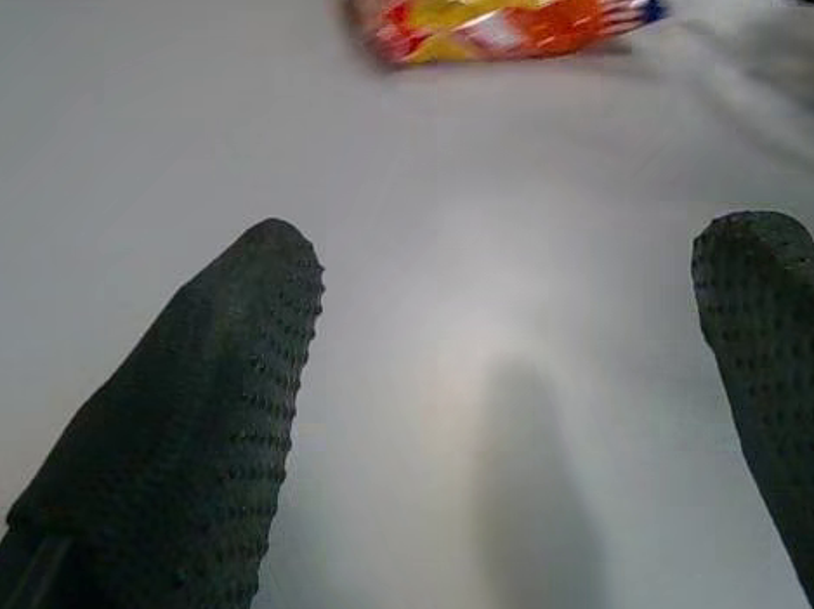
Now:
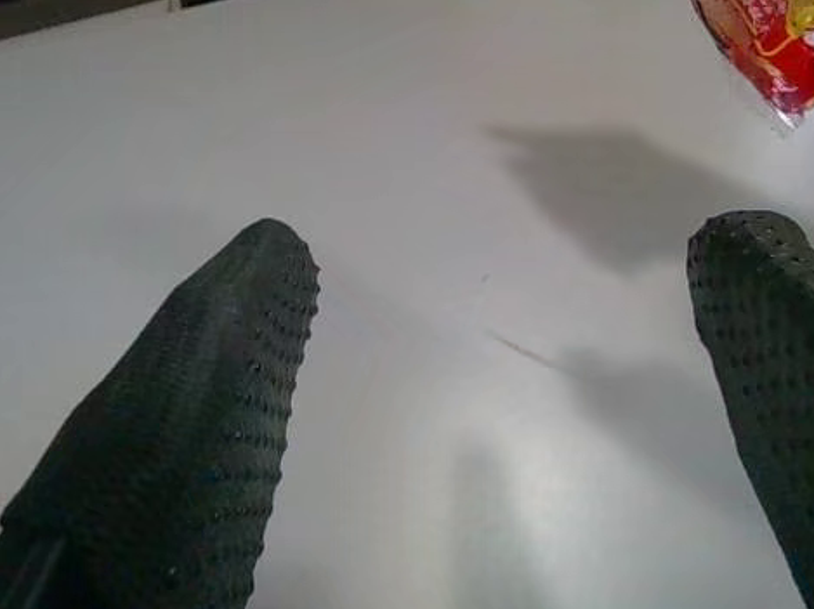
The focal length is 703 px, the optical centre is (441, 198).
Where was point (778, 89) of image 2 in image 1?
moved
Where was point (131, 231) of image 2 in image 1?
[87, 88]
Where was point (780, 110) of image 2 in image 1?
moved
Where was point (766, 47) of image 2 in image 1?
moved
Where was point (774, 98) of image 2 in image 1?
moved
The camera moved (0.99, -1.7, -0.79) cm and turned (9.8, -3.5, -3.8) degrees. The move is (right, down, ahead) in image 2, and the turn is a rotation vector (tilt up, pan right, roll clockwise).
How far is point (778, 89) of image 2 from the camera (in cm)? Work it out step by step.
Same point in image 1: it moved, so can't triangulate
Depth ≈ 19.8 cm
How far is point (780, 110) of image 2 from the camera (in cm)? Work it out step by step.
Same point in image 1: it moved, so can't triangulate
Depth ≈ 20.3 cm
